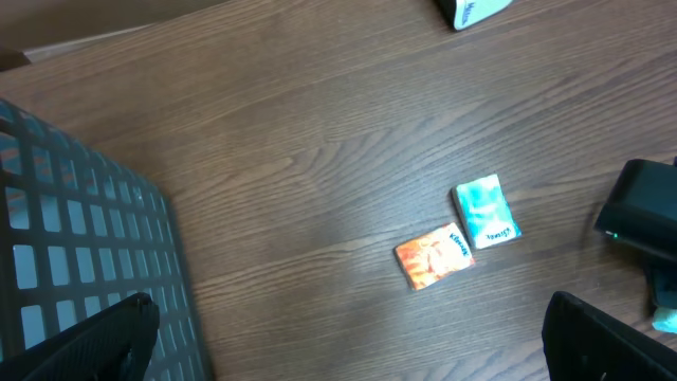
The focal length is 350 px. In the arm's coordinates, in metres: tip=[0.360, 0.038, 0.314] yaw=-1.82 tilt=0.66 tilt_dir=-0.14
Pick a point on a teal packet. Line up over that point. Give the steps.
Teal packet: at (490, 225)
Going straight down, the gripper lands at: (361, 272)
Offset right in the image ≈ 0.142 m
Offset up in the image ≈ 0.052 m
Image right, in the arm's axes = (cos(yaw), sin(yaw)) = (cos(-1.82), sin(-1.82)) = (-0.247, -0.969)
Image up, in the arm's axes = (-sin(yaw), cos(yaw)) = (0.969, -0.247)
Move = offset right * image right + offset up * image up = 0.142 * (-0.247, -0.969) + 0.052 * (0.969, -0.247) = (0.015, -0.150) m
New position = tip + move = (0.360, 0.038) + (0.015, -0.150) = (0.375, -0.112) m
Length of the move = sqrt(0.015^2 + (-0.150)^2) = 0.151 m
Lined up before the move (within 0.02 m)? 0.151 >= 0.02, so no
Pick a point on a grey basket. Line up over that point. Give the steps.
Grey basket: at (92, 250)
Going straight down, the gripper lands at: (361, 272)
Offset right in the image ≈ -0.197 m
Offset up in the image ≈ 0.020 m
Image right, in the arm's axes = (cos(yaw), sin(yaw)) = (cos(-1.82), sin(-1.82)) = (-0.247, -0.969)
Image up, in the arm's axes = (-sin(yaw), cos(yaw)) = (0.969, -0.247)
Move = offset right * image right + offset up * image up = -0.197 * (-0.247, -0.969) + 0.020 * (0.969, -0.247) = (0.068, 0.186) m
New position = tip + move = (0.360, 0.038) + (0.068, 0.186) = (0.428, 0.224) m
Length of the move = sqrt(0.068^2 + 0.186^2) = 0.198 m
Lined up before the move (within 0.02 m)? 0.198 >= 0.02, so no
